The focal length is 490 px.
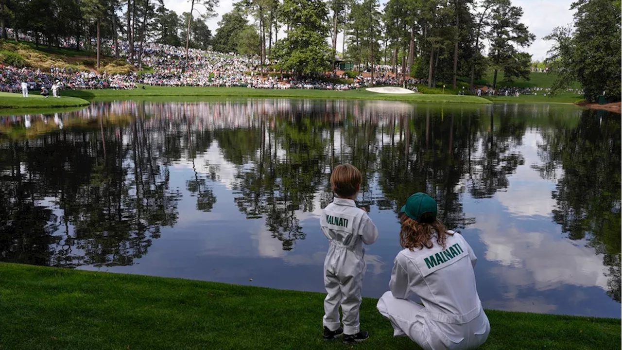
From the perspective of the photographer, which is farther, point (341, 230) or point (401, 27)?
point (401, 27)

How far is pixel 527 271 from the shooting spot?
7.12m

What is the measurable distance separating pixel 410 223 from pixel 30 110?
122 feet

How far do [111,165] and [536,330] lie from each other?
1288 centimetres

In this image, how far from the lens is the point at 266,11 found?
253 feet

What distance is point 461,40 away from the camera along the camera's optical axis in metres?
74.2

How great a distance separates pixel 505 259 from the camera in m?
7.58

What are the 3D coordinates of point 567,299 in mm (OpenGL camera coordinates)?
(3273, -1583, -6203)

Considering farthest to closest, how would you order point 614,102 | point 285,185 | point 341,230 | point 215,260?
point 614,102
point 285,185
point 215,260
point 341,230

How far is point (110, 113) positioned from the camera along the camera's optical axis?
32.3 meters

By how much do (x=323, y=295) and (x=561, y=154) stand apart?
15.8m

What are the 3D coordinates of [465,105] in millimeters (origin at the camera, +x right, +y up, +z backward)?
(15811, 7074, -49719)

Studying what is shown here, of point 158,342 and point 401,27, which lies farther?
point 401,27

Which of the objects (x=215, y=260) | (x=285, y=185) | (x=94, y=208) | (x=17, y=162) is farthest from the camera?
(x=17, y=162)

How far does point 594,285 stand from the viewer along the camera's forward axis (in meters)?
6.60

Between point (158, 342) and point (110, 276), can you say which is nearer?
point (158, 342)

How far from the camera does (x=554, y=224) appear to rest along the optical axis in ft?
31.1

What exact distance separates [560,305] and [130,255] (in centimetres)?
602

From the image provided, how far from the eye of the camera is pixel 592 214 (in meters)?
10.1

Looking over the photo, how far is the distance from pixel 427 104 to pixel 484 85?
35.1 meters

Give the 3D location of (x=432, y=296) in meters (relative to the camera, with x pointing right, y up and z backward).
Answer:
(0.87, -0.87, -3.50)

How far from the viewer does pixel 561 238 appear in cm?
857

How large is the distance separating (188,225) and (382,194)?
4.57 metres
